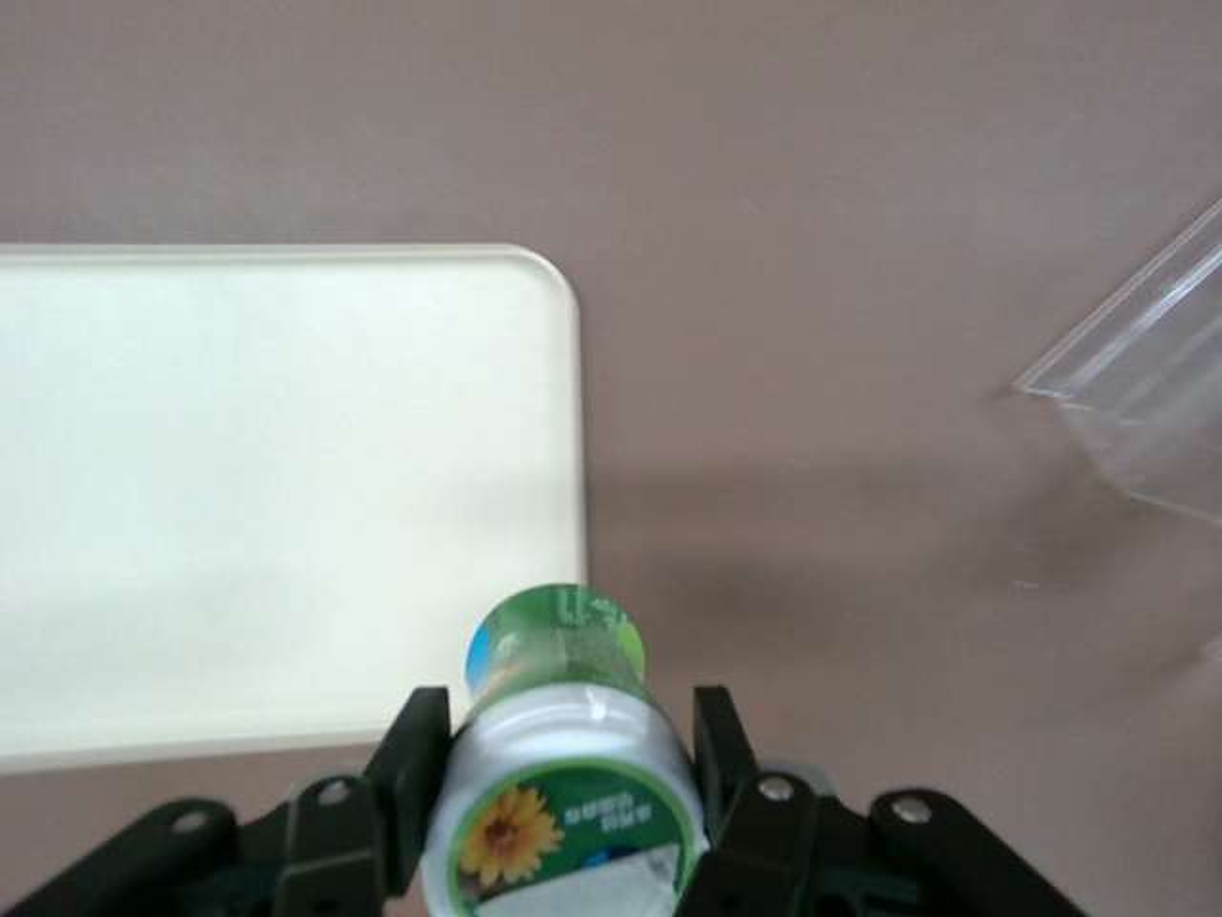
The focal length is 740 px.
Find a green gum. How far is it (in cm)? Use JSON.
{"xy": [558, 784], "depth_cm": 13.2}
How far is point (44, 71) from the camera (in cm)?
35.1
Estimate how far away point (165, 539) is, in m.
0.39
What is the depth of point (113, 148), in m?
0.36
